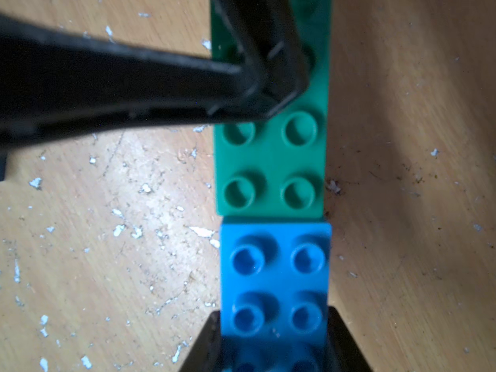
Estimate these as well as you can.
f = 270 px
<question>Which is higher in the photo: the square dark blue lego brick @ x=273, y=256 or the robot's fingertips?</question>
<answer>The square dark blue lego brick @ x=273, y=256.</answer>
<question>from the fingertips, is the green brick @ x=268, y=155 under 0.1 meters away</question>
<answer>Yes.</answer>
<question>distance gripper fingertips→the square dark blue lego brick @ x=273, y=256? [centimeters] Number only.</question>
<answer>4.0</answer>
